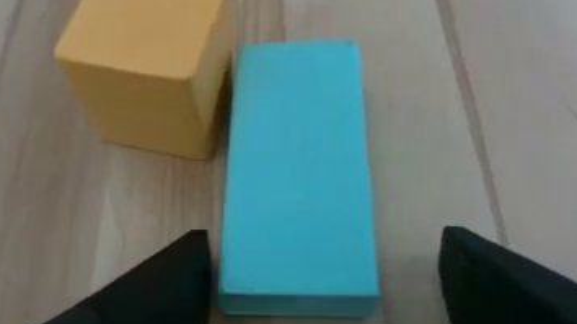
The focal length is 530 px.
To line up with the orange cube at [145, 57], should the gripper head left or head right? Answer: left
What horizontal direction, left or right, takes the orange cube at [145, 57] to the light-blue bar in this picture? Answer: right
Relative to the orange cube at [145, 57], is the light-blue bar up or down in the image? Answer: down
